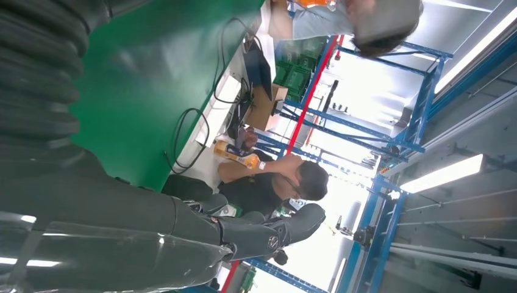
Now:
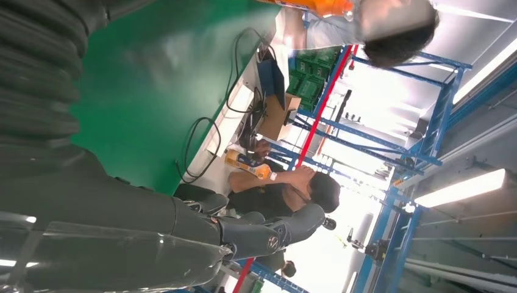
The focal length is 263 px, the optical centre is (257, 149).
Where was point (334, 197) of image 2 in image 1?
[322, 185]
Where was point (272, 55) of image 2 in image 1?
[258, 46]
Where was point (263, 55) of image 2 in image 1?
[249, 45]
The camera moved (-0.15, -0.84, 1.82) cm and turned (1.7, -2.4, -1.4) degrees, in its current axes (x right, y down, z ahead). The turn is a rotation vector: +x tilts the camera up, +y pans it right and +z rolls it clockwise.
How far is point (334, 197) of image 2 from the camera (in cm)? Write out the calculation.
Match in image 1: (322, 185)
Lens distortion: small
With the camera's turn undone = (322, 185) rotated by (-1.7, 2.4, 1.4) degrees = (333, 195)
Parallax in y = 195 − 197 = -2 px, too small to triangulate
Estimated depth ≈ 109.1 cm
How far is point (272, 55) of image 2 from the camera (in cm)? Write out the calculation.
Match in image 1: (258, 46)
Lens distortion: small
With the camera's turn undone = (258, 46) rotated by (-1.7, 2.4, 1.4) degrees = (271, 55)
Parallax in x = 271 − 272 = -1 px, too small to triangulate
Estimated depth ≈ 96.8 cm
